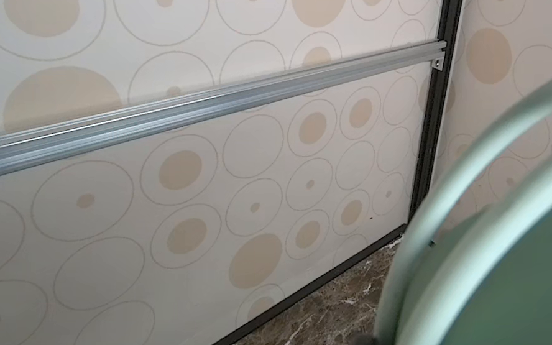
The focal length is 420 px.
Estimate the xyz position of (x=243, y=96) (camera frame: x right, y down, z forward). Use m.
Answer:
(-0.041, -0.101, 0.606)

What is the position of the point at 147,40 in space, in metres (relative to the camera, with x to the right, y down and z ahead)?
(-0.144, -0.148, 0.536)

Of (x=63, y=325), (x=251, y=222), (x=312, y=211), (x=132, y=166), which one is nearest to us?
(x=132, y=166)

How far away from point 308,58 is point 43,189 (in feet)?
1.205

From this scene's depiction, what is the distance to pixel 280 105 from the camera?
0.683m

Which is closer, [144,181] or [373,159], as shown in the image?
[144,181]

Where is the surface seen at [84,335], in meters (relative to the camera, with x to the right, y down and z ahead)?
(-0.245, 0.202, 0.691)

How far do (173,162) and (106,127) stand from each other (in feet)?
0.390

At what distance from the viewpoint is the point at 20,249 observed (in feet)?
1.924

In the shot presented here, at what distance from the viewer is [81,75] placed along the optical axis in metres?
0.521

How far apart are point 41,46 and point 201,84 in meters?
0.171

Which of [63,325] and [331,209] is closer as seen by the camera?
[63,325]

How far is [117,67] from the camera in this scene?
0.534m

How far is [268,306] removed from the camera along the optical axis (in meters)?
0.875

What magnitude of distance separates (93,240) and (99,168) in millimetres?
97

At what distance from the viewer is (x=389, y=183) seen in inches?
37.03

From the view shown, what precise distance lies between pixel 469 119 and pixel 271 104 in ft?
1.450

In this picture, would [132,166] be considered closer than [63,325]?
Yes

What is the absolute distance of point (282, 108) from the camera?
0.690 meters

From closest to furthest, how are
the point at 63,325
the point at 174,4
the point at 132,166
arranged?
the point at 174,4
the point at 132,166
the point at 63,325

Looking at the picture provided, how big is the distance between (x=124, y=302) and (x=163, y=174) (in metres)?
0.190

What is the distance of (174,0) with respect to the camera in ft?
1.729

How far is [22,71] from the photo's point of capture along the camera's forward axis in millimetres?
494
